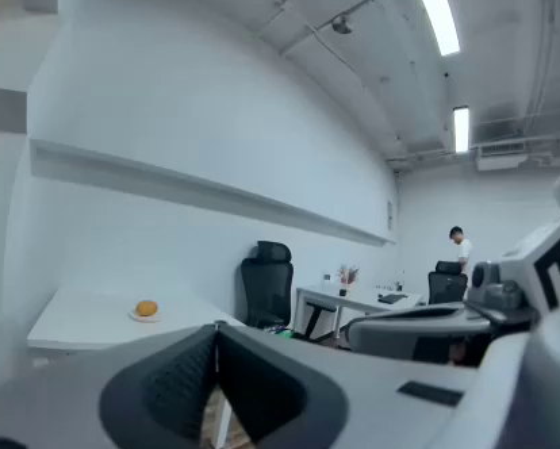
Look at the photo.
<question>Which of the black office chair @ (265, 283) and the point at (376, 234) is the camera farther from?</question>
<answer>the point at (376, 234)</answer>
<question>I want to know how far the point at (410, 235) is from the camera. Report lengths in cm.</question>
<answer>around 460.9 cm</answer>
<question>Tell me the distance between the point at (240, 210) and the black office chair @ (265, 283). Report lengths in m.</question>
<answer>around 0.586 m</answer>
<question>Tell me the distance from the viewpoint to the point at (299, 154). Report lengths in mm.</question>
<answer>around 1853 mm</answer>
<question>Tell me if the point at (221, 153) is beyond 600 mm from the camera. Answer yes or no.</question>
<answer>yes</answer>
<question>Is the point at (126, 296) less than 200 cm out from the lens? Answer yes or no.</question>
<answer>yes</answer>
